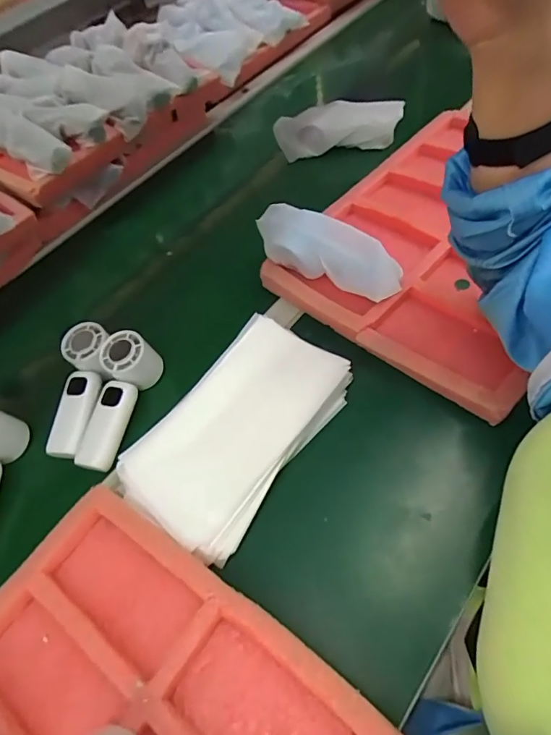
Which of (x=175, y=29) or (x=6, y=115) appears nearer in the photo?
(x=6, y=115)

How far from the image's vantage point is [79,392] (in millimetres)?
493

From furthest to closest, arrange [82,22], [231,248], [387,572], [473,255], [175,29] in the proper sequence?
[82,22] → [175,29] → [231,248] → [387,572] → [473,255]

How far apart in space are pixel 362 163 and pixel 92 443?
61.8 centimetres

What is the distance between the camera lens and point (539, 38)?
0.824 feet

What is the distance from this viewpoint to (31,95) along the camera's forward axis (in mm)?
711

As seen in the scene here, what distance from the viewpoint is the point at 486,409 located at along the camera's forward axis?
0.410 meters

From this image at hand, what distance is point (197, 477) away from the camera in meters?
0.408

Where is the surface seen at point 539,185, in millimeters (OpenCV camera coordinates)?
(189, -130, 311)

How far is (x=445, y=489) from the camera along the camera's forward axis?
492mm

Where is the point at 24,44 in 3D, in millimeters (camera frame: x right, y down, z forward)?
(-1128, -1450, 1954)

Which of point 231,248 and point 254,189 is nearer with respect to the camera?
point 231,248

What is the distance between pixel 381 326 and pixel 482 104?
237 millimetres

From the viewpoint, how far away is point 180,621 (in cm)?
35.8

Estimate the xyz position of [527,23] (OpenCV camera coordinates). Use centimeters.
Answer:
(14.0, -19.2, 24.2)

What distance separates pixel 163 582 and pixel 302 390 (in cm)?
21.8

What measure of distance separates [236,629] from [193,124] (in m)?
0.821

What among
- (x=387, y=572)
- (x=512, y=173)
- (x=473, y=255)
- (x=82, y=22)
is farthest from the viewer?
(x=82, y=22)

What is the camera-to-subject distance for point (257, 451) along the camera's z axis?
1.378 ft

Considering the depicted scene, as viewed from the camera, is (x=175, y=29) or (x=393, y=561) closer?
(x=393, y=561)

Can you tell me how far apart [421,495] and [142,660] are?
32.1cm

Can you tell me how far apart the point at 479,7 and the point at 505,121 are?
70 mm

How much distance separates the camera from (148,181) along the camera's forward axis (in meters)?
0.793
